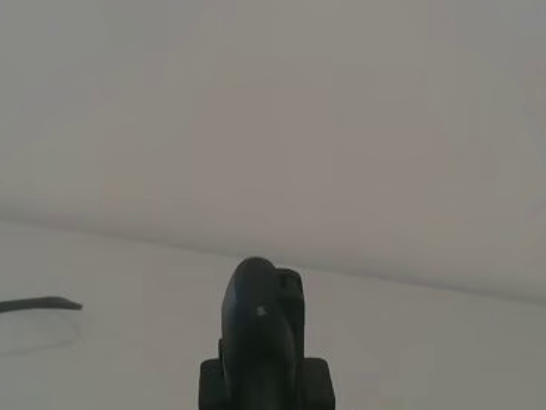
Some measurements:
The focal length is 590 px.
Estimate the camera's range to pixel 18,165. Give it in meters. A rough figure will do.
Looks like 0.73 m.
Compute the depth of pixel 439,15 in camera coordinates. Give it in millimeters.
Somewhere near 542 mm.
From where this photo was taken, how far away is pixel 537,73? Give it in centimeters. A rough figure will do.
The depth is 54 cm.
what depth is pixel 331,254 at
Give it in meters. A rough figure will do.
Somewhere near 0.66 m.
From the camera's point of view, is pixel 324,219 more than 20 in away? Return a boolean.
true
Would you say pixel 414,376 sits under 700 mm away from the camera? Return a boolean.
true
